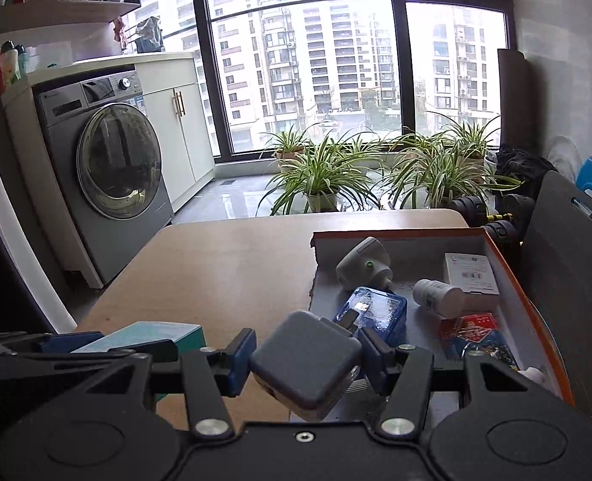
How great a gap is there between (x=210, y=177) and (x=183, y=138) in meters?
0.401

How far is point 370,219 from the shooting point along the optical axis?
0.533 meters

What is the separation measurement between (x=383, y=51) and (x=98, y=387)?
2.008 meters

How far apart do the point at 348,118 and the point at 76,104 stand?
1503 mm

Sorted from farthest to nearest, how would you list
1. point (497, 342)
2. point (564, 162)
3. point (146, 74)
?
point (146, 74)
point (564, 162)
point (497, 342)

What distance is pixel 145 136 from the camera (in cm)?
126.4

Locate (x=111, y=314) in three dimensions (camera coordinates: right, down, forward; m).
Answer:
(-0.268, 0.103, 0.399)

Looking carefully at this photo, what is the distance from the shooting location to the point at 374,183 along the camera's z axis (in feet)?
4.415

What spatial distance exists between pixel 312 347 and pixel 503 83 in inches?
70.15

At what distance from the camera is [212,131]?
2.038 meters

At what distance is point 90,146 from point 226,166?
1149mm

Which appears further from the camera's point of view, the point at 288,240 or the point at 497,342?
the point at 288,240

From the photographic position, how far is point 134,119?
3.883 ft

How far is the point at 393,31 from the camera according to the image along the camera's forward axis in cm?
152.1

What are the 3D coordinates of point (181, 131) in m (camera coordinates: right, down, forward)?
(-0.653, -0.625, 1.662)

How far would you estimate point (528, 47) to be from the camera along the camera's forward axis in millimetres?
1179

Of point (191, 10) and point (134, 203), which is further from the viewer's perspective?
point (191, 10)

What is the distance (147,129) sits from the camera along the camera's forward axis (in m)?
1.264

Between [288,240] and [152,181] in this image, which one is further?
[152,181]

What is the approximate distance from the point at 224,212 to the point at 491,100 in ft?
5.653

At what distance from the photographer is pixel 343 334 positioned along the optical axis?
0.122m

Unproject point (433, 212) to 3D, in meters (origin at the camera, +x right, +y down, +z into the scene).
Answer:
(0.244, -0.053, 0.533)

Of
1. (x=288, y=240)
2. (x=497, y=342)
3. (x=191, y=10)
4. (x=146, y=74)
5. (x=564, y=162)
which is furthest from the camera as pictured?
(x=191, y=10)
